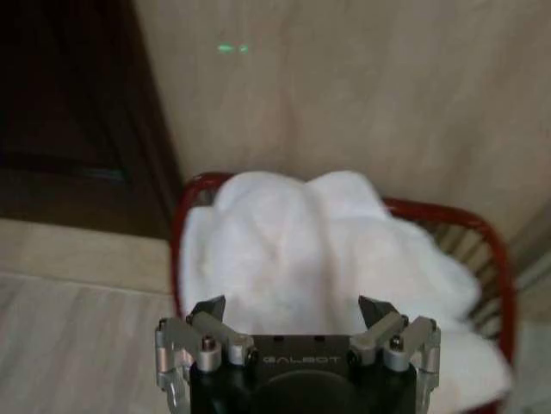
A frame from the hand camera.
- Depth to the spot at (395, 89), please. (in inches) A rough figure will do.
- 13 inches, roughly.
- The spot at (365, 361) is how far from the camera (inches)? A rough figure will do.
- Somewhere near 5 inches.
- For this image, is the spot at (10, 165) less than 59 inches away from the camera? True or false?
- true
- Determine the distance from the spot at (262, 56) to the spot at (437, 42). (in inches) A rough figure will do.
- They're about 7 inches apart.
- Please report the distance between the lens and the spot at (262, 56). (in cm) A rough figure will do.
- The camera is 31 centimetres from the spot at (262, 56).
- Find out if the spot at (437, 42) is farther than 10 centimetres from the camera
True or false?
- true
